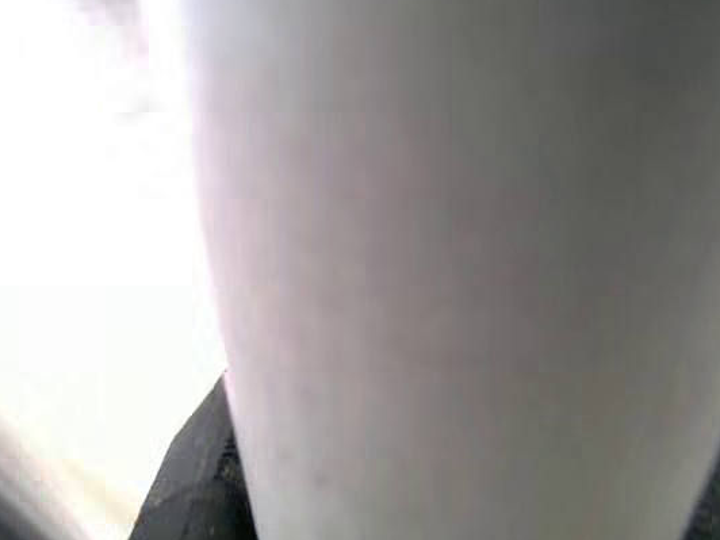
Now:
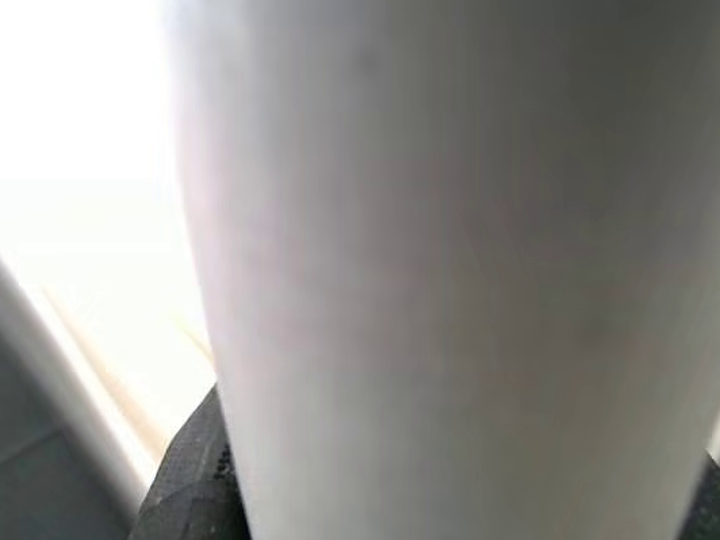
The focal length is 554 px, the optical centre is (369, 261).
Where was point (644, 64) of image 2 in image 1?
out of view
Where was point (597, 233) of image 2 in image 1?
out of view
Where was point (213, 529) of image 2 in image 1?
on the gripper
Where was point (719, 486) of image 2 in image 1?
on the gripper
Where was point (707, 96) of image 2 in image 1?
out of view
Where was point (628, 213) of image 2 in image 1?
out of view
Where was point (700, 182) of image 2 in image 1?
out of view
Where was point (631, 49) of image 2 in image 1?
out of view
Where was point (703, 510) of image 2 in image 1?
on the gripper
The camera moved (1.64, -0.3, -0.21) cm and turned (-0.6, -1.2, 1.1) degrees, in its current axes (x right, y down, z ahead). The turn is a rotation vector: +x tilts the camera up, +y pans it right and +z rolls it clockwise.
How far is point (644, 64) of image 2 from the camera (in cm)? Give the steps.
In image 1: out of view, so can't triangulate
Estimated depth ~ 3.8 cm
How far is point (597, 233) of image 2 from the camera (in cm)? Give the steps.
In image 1: out of view, so can't triangulate
Estimated depth ~ 4.3 cm
